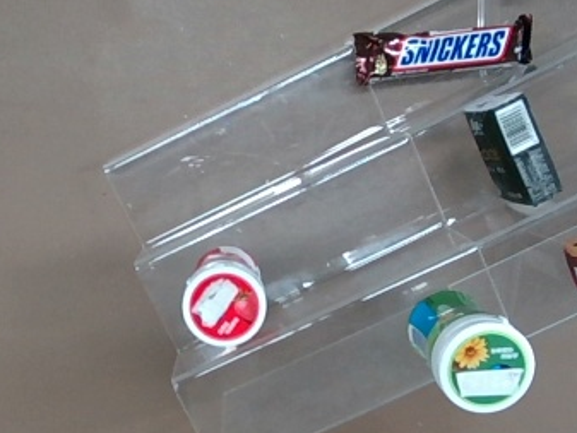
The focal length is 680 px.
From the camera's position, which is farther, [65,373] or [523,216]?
[65,373]

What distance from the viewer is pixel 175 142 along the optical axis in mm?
562

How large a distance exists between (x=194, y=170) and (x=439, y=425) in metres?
0.314

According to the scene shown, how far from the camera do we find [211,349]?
0.499 metres

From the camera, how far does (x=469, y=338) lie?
0.355 m

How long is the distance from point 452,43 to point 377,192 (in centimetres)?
13.3

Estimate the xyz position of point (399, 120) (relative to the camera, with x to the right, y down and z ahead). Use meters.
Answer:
(0.091, -0.079, 0.571)

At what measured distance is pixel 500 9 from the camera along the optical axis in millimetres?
563

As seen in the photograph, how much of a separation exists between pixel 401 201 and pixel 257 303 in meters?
0.221

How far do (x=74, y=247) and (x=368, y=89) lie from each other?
11.08 inches

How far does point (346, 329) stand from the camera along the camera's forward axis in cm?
58.9

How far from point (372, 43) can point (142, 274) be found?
261 millimetres

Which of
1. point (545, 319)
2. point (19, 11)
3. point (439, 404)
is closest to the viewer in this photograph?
point (545, 319)

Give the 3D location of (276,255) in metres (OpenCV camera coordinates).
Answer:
(-0.011, 0.034, 0.580)

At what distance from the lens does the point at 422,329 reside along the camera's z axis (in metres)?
0.407

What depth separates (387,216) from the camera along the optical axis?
0.586 metres

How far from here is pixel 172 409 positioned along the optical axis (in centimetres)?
60.0

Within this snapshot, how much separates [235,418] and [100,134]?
258 mm

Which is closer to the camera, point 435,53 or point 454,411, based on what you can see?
point 435,53

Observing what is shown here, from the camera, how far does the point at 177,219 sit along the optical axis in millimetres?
571

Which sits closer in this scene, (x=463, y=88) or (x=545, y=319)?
(x=545, y=319)

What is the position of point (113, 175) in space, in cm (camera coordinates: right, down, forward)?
(-14.7, -3.5, 56.4)

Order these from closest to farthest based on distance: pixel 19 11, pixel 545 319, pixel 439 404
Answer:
pixel 545 319
pixel 19 11
pixel 439 404
